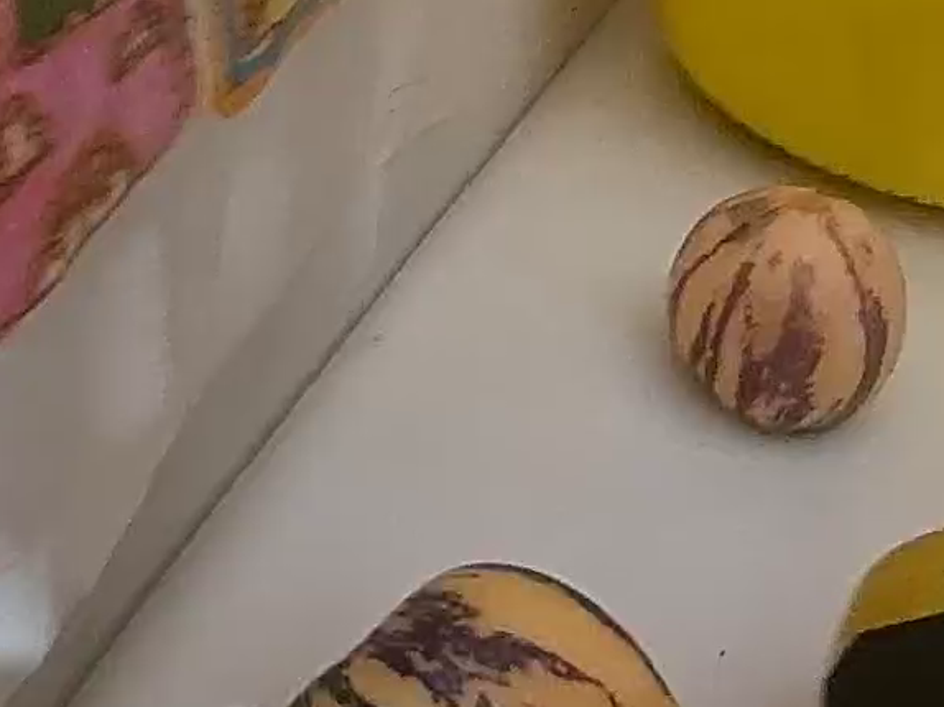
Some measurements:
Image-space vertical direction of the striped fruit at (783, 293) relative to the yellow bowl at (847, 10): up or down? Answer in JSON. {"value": "down"}
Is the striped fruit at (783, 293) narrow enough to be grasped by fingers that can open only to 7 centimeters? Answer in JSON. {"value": true}
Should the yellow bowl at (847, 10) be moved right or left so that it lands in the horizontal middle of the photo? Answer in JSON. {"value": "left"}
